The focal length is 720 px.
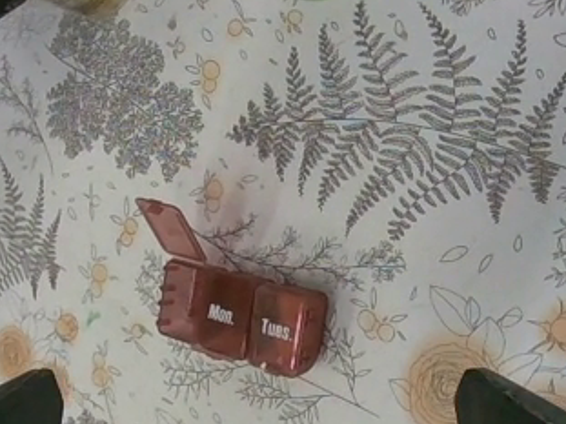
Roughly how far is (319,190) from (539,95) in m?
0.103

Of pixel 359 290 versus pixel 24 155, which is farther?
pixel 24 155

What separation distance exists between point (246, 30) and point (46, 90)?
0.147m

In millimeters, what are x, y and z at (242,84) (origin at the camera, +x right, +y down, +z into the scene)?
(-20, -62, 360)

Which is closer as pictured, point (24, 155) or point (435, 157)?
point (435, 157)

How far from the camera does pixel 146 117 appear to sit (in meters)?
0.394

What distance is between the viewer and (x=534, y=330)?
0.281m

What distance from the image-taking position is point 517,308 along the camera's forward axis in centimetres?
28.5

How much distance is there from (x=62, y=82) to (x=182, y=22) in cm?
9.4

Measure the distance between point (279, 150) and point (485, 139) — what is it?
0.098m

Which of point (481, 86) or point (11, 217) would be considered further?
point (11, 217)

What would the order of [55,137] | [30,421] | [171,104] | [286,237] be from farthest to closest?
[55,137]
[171,104]
[286,237]
[30,421]

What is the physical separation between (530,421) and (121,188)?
1.064 ft

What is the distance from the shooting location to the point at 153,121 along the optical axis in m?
0.390

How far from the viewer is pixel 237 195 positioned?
360 millimetres

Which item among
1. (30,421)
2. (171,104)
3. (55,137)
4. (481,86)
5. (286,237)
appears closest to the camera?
(30,421)

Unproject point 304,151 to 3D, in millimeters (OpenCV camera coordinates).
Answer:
(10, -27, 340)

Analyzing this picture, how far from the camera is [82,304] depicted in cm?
41.7

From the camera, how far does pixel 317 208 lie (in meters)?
0.335

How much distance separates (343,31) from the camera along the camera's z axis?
33.2 cm

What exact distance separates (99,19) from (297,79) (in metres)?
0.137

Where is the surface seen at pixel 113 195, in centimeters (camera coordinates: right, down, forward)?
(-9.6, -0.9, 40.5)

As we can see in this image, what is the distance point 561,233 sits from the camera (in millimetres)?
278
